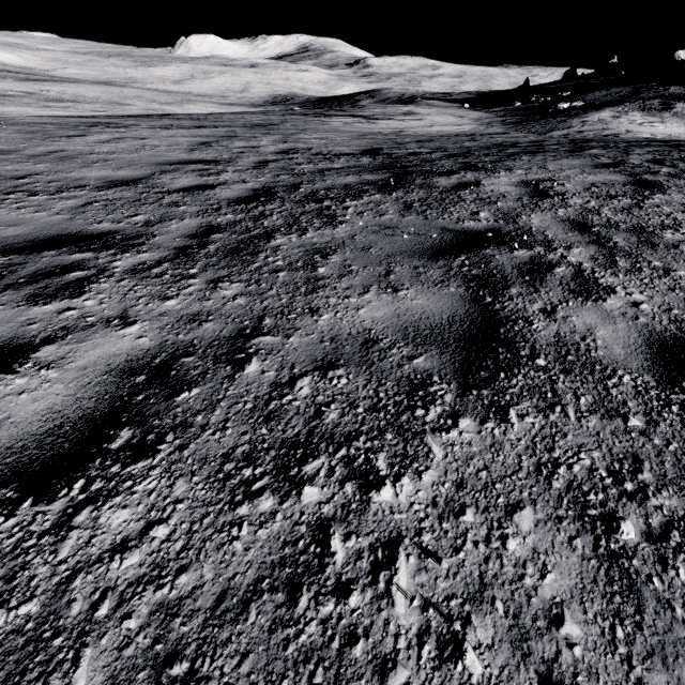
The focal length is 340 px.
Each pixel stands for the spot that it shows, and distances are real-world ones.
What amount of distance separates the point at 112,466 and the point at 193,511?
463 mm

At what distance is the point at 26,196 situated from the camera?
4.52 metres

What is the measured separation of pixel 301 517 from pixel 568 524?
101 cm

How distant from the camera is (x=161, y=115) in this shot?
13.4 meters

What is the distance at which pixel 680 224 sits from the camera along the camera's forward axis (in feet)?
13.1

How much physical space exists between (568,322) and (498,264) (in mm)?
921

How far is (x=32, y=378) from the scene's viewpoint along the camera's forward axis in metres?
1.90

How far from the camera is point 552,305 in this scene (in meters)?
2.52

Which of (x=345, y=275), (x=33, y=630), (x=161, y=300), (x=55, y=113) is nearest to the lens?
(x=33, y=630)

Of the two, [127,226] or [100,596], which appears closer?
[100,596]

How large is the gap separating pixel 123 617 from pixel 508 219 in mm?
4558

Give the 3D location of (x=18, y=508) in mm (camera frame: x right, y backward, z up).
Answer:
(-1262, -1335, -649)

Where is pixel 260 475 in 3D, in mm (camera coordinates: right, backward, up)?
(-347, -1453, -565)

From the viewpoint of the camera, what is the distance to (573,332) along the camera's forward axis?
2258 millimetres

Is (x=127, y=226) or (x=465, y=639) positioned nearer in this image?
(x=465, y=639)

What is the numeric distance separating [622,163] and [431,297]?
7.62 metres

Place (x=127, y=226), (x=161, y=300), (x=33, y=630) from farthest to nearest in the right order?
(x=127, y=226), (x=161, y=300), (x=33, y=630)

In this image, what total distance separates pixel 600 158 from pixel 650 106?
74.2ft

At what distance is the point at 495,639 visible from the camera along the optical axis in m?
1.03

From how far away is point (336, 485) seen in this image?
1.42 m

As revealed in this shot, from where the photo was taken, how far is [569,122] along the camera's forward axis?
1727 cm

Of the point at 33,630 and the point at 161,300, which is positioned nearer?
the point at 33,630

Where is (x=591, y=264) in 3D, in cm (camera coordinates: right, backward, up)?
(222, -306, 69)
